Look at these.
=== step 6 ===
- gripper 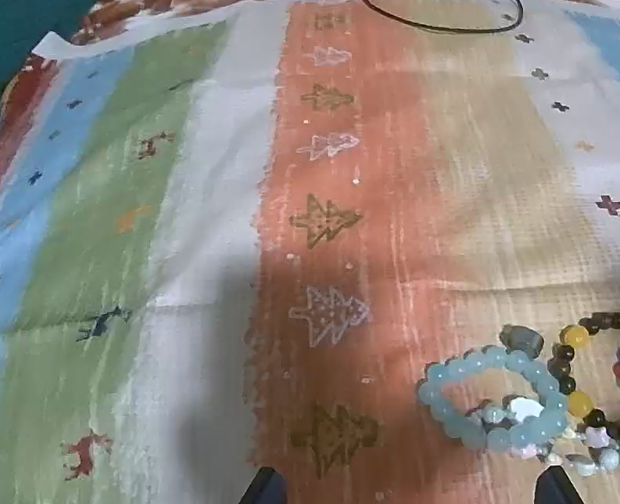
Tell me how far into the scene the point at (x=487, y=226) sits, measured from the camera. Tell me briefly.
0.278 m from the camera.
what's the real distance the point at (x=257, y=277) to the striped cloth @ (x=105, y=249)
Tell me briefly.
~0.120 m
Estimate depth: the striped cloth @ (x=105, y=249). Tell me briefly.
Roughly 0.310 m from the viewpoint.
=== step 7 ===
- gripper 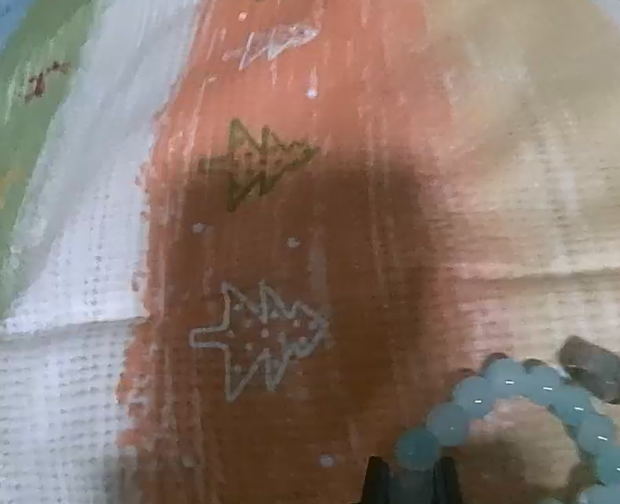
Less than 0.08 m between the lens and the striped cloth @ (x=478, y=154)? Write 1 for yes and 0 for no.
0
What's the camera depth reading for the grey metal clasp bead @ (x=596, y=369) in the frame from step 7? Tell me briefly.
Approximately 0.117 m.
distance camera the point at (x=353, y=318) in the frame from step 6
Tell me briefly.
0.248 m or so.
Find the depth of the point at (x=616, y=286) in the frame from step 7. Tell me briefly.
The depth is 0.128 m.
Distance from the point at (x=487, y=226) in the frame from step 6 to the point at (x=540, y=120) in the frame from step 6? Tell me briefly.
Estimated: 0.128 m.
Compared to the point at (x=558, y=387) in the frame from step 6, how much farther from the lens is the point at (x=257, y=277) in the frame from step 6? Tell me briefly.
0.062 m more distance.
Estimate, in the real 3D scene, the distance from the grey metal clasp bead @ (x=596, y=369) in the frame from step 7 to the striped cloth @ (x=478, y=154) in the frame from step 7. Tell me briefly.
My estimate is 0.083 m.
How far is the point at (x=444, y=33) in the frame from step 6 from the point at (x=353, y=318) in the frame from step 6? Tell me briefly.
Close to 0.330 m.
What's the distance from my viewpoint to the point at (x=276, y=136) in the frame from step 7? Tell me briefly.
The point at (x=276, y=136) in the frame from step 7 sits about 0.176 m away.
